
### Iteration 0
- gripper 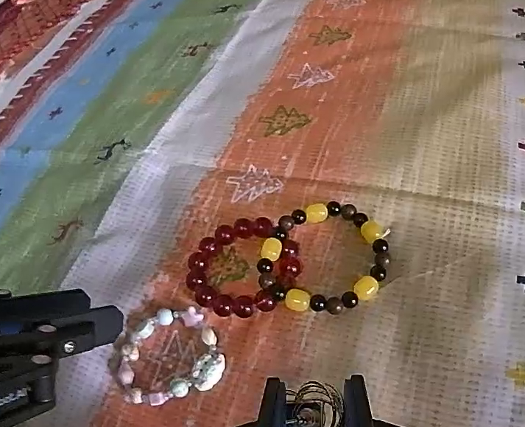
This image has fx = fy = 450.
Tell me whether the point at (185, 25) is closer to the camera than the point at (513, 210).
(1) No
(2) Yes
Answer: (1)
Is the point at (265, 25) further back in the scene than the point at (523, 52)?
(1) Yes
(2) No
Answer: (1)
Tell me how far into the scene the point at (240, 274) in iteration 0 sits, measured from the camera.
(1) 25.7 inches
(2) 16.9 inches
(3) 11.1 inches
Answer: (3)

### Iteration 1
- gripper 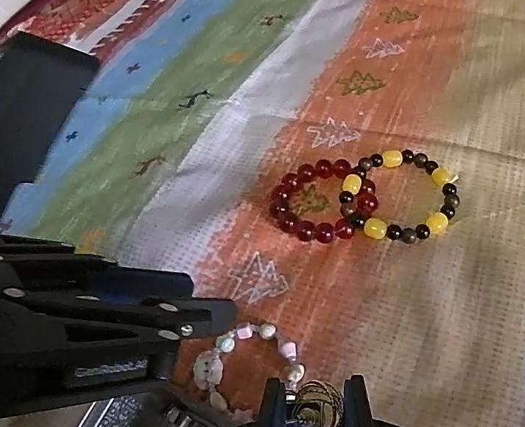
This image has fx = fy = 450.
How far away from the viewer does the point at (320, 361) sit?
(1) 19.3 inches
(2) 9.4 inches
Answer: (2)
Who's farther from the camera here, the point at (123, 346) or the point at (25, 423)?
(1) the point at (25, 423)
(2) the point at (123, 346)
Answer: (1)
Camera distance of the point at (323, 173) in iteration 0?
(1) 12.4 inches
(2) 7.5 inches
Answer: (1)
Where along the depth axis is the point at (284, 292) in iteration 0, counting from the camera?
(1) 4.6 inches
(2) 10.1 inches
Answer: (2)
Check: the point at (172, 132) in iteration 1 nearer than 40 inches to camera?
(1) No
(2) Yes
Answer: (2)
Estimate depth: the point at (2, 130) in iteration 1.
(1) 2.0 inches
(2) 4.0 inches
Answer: (2)
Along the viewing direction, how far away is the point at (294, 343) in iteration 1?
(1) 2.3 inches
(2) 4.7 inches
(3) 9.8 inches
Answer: (3)
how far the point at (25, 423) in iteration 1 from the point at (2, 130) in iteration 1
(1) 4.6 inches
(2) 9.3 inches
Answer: (2)
